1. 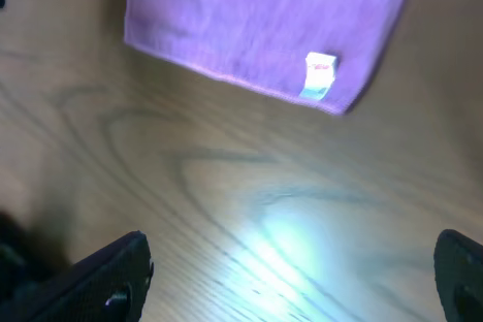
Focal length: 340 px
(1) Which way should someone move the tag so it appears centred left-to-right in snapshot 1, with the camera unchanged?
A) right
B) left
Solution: B
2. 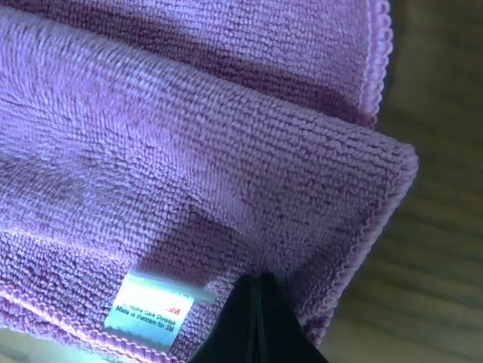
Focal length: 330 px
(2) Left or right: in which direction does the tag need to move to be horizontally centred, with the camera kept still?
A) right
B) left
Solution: A
